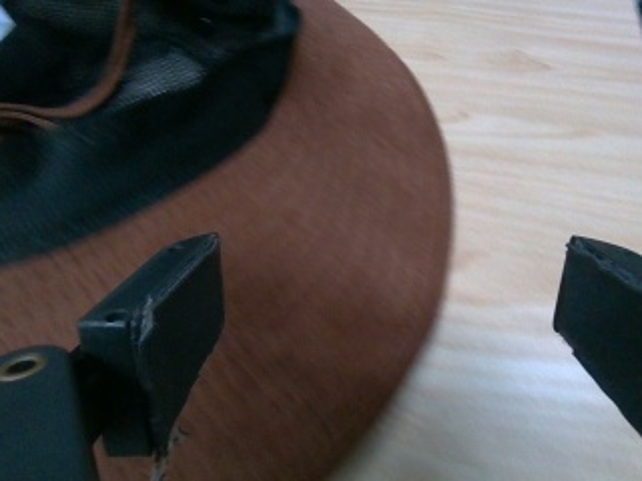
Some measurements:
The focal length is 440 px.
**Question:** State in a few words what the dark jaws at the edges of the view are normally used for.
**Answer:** Gripping and holding objects.

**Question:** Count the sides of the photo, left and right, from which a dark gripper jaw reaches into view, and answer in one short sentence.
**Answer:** Gripper jaws reach in from two sides.

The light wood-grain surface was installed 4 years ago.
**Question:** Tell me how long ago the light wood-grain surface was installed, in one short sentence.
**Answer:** The light wood-grain surface was installed 4 years ago.

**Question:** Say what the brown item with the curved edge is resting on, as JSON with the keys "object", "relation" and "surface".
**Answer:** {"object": "brown item with a curved edge", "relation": "on", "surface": "light wood-grain surface"}

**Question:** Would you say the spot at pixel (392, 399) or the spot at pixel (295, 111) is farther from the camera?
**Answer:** spot at pixel (295, 111)

